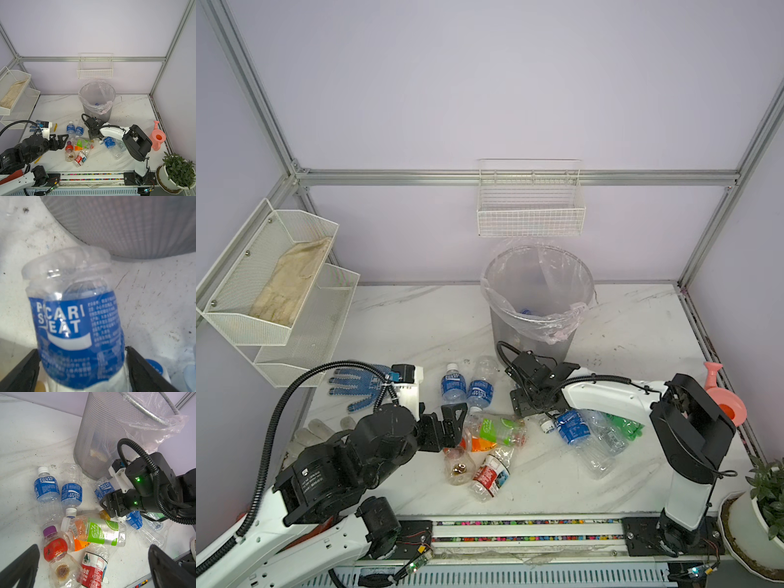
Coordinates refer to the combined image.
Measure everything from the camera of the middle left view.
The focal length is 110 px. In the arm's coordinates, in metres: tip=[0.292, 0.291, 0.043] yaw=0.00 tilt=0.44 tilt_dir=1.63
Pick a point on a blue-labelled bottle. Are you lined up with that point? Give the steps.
Blue-labelled bottle: at (75, 323)
Spot straight below the gripper: (80, 353)
Gap right in the image ≈ -0.002 m
Gap up in the image ≈ 0.037 m
Image right, in the arm's axes = (cos(yaw), sin(yaw)) = (cos(0.00), sin(0.00)) = (1.000, 0.000)
Image up, in the arm's axes = (-sin(yaw), cos(yaw)) = (0.000, 1.000)
Move = gap right × image right + gap up × image up = -0.002 × (1.000, 0.000) + 0.037 × (0.000, 1.000) = (-0.002, 0.037) m
Target = tip + move = (0.292, 0.291) + (-0.002, 0.037) = (0.290, 0.328) m
Length of the move = √((-0.002)² + 0.037²) = 0.037 m
Lined up (within 0.02 m)? 0.037 ≥ 0.02, so no
